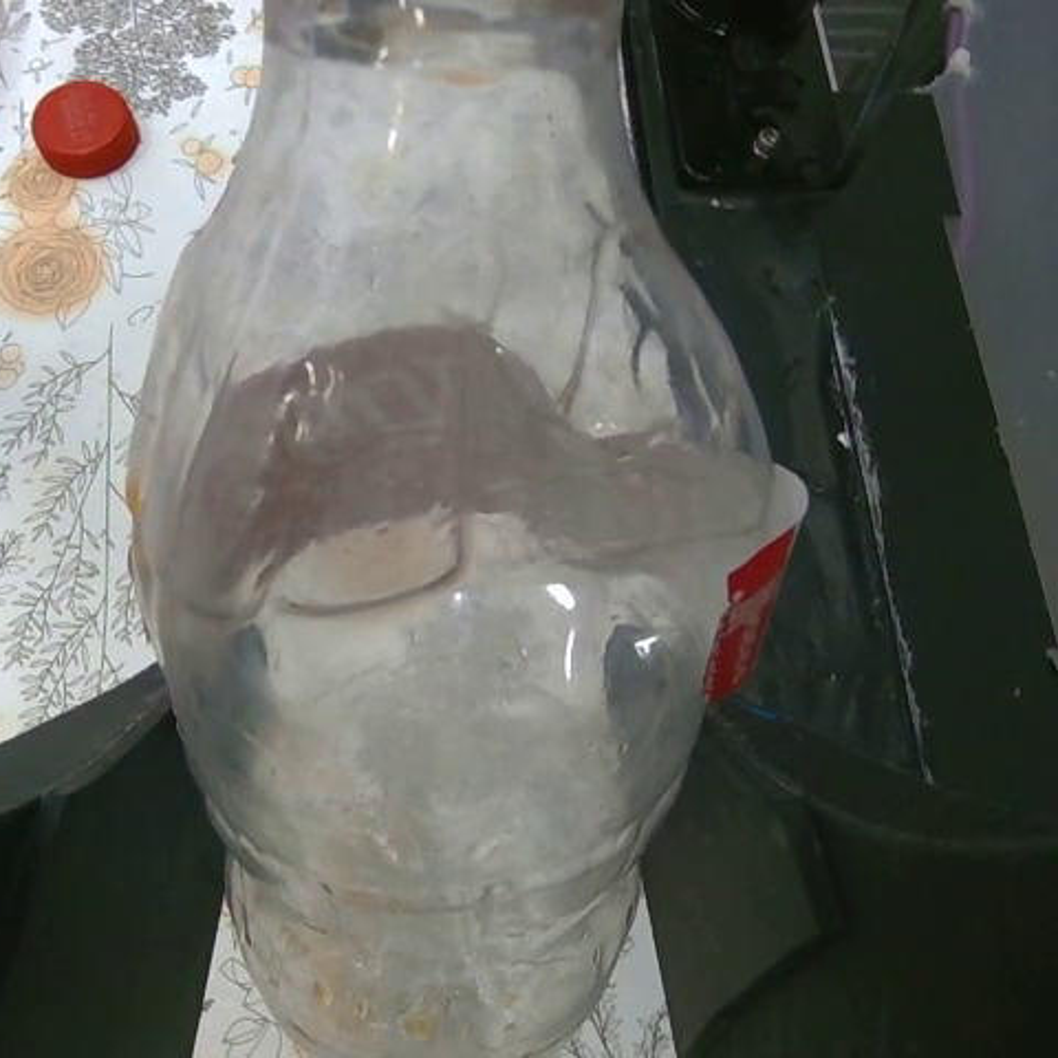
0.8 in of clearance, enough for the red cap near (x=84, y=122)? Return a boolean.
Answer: false
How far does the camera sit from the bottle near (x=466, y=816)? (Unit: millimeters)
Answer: 83 mm
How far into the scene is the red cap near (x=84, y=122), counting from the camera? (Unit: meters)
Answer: 0.341 m
